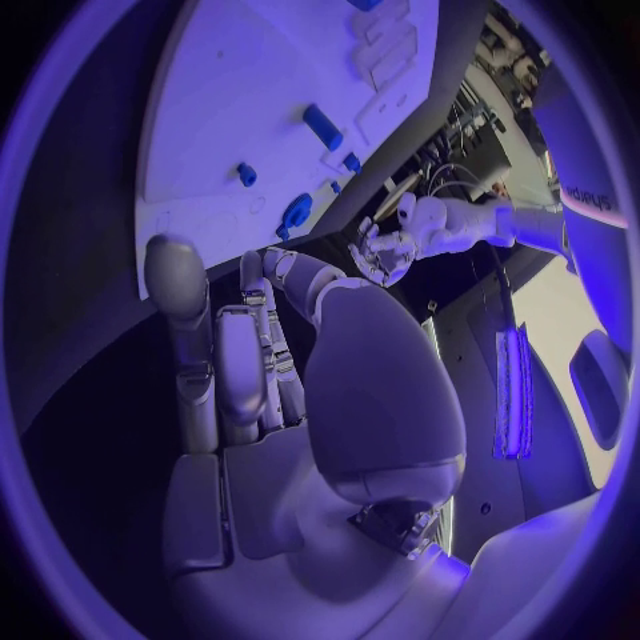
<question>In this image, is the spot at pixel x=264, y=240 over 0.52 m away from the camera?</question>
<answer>Nope</answer>
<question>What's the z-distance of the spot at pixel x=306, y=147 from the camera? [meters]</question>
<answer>0.171 m</answer>
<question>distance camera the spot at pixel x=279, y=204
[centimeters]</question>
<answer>23.3 cm</answer>
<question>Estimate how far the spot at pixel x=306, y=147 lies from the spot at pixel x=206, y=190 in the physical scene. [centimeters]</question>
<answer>12.0 cm</answer>
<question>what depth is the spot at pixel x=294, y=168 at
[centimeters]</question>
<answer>19.1 cm</answer>
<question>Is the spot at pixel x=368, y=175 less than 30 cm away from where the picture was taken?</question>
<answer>Nope</answer>
